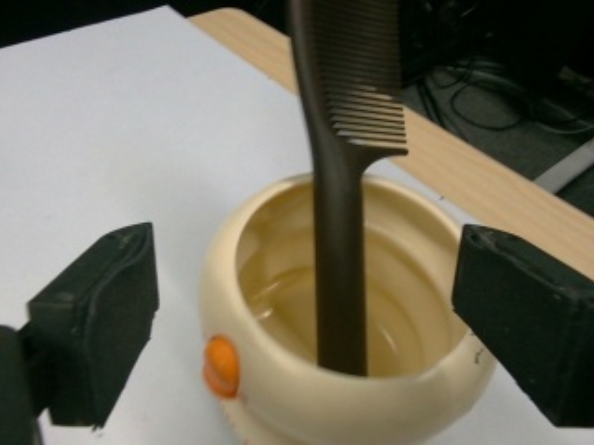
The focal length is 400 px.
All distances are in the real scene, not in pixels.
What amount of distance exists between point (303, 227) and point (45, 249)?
0.174 m

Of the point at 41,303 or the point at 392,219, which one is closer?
the point at 41,303

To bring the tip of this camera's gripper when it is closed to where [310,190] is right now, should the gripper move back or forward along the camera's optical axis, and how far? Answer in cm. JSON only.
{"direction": "forward", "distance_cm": 4.7}

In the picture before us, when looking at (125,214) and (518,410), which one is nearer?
(518,410)

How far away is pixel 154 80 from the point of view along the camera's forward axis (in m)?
0.372

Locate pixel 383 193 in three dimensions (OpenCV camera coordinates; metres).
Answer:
(0.033, -0.011, 0.160)

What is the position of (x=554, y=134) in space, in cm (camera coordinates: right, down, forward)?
(93.8, -32.3, 152.8)

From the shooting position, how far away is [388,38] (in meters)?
0.146

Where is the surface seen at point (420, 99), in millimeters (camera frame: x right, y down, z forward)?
(482, -485, 1613)

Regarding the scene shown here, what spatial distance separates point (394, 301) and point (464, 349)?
62 mm

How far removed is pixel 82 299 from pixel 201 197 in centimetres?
22.5

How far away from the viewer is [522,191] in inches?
13.22

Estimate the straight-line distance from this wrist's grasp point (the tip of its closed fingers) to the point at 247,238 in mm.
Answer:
40

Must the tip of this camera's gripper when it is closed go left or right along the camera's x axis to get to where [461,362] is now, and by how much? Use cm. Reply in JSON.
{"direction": "right", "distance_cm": 4.4}

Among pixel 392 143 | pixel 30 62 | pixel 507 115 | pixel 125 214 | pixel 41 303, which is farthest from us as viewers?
pixel 507 115

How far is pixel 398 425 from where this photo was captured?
0.113m

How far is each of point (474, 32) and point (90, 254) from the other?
79.22 inches

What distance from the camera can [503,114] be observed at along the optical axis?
5.226 ft

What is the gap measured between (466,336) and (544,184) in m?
1.384

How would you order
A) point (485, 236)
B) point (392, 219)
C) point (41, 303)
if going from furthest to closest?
point (392, 219)
point (485, 236)
point (41, 303)

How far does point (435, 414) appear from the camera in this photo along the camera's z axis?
114 mm

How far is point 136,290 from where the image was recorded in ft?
0.249

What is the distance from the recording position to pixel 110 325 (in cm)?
6.6

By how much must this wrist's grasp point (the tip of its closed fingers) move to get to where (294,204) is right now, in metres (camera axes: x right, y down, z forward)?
(-0.003, -0.013, 0.050)

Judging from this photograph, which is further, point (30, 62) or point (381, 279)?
point (30, 62)

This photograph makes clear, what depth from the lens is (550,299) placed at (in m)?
0.070

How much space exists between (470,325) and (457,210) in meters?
0.219
